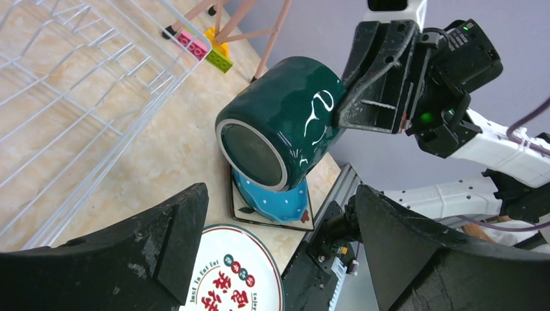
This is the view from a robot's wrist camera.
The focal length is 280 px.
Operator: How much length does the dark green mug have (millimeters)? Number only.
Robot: 113
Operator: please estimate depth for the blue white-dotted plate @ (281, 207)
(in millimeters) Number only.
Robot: 541
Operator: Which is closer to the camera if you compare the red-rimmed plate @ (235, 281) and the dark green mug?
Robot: dark green mug
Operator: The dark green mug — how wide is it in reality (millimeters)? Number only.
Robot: 77
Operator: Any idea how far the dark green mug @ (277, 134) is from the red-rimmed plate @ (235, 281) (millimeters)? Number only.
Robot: 316
